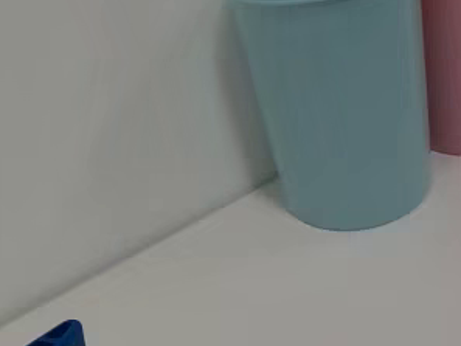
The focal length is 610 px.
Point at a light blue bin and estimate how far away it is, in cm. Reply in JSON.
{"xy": [337, 59], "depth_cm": 46.9}
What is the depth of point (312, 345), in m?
0.457
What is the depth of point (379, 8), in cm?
45.6
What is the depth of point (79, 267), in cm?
56.3
